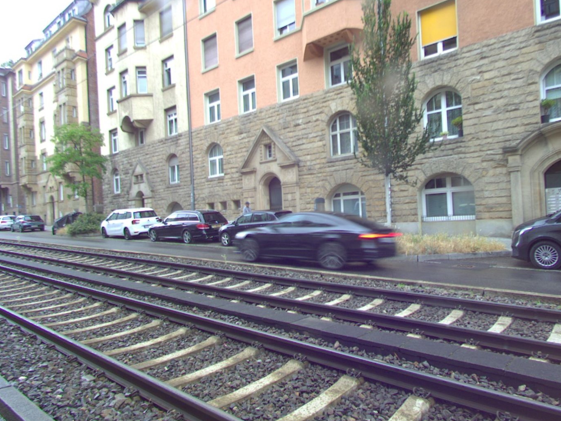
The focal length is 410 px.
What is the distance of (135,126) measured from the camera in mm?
29657

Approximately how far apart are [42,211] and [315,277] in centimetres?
4524

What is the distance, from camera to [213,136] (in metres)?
24.9

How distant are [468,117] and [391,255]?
857 cm

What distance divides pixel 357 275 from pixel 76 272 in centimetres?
774

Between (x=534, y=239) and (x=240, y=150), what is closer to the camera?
(x=534, y=239)

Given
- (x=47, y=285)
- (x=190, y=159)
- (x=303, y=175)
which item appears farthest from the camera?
(x=190, y=159)

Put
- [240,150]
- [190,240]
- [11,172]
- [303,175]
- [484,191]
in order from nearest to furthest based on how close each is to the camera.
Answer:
[484,191] → [190,240] → [303,175] → [240,150] → [11,172]

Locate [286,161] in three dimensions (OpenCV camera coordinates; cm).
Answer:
(30, -241, 2083)

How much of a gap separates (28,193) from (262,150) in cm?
3778

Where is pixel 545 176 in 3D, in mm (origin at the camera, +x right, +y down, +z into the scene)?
(8986, -1114, 13554)

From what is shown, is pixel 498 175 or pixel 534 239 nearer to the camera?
pixel 534 239

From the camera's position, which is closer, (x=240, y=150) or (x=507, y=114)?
(x=507, y=114)

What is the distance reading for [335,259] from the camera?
960cm

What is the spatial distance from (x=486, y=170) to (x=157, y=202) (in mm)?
21934

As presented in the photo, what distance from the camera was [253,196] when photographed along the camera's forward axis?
22334 mm

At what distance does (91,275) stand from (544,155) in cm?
1390

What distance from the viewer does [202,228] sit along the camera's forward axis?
59.7 ft

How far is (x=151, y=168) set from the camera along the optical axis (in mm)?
29744

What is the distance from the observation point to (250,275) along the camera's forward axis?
9186 mm

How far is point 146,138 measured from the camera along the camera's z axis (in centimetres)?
3023

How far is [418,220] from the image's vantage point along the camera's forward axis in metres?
16.1

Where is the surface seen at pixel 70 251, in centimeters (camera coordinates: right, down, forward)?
(-848, 162, 1684)
